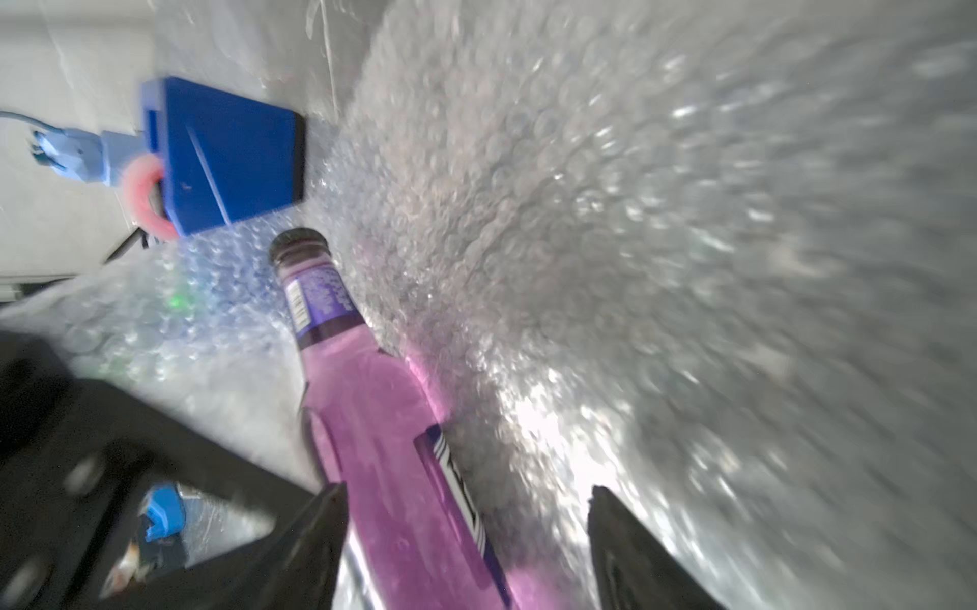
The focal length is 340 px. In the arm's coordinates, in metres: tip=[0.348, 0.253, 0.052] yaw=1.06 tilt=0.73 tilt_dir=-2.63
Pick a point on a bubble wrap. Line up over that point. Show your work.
Bubble wrap: pixel (642, 212)
Where the gripper would land: (542, 440)
Error right in the image ≈ 0.031 m
Error up in the image ≈ 0.075 m
Image right, in the arm's axes = (cos(yaw), sin(yaw)) = (cos(1.06), sin(1.06)) = (0.489, 0.872)
Image up, in the arm's axes = (-sin(yaw), cos(yaw)) = (-0.872, 0.489)
Move = error right * image right + error up * image up = 0.031 * (0.489, 0.872) + 0.075 * (-0.872, 0.489) = (-0.050, 0.064) m
Goal = tip + move = (0.348, 0.253) + (-0.050, 0.064) = (0.298, 0.317) m
Distance to move = sqrt((-0.050)^2 + 0.064^2) = 0.081 m
Lined up before the move (within 0.02 m)? 0.081 >= 0.02, so no
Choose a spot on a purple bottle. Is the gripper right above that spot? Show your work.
Purple bottle: pixel (381, 448)
Where the gripper would land: (542, 440)
Error right in the image ≈ -0.047 m
Error up in the image ≈ -0.004 m
Image right, in the arm's axes = (cos(yaw), sin(yaw)) = (cos(1.06), sin(1.06)) = (0.489, 0.872)
Image up, in the arm's axes = (-sin(yaw), cos(yaw)) = (-0.872, 0.489)
Move = error right * image right + error up * image up = -0.047 * (0.489, 0.872) + (-0.004) * (-0.872, 0.489) = (-0.019, -0.043) m
Goal = tip + move = (0.348, 0.253) + (-0.019, -0.043) = (0.329, 0.210) m
Distance to move = sqrt((-0.019)^2 + (-0.043)^2) = 0.047 m
Lined up (within 0.02 m)? 0.047 >= 0.02, so no
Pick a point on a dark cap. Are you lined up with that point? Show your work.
Dark cap: pixel (290, 238)
Where the gripper would land: (542, 440)
Error right in the image ≈ -0.111 m
Error up in the image ≈ 0.071 m
Image right, in the arm's axes = (cos(yaw), sin(yaw)) = (cos(1.06), sin(1.06)) = (0.489, 0.872)
Image up, in the arm's axes = (-sin(yaw), cos(yaw)) = (-0.872, 0.489)
Move = error right * image right + error up * image up = -0.111 * (0.489, 0.872) + 0.071 * (-0.872, 0.489) = (-0.116, -0.062) m
Goal = tip + move = (0.348, 0.253) + (-0.116, -0.062) = (0.232, 0.191) m
Distance to move = sqrt((-0.116)^2 + (-0.062)^2) = 0.132 m
Lined up (within 0.02 m)? 0.132 >= 0.02, so no
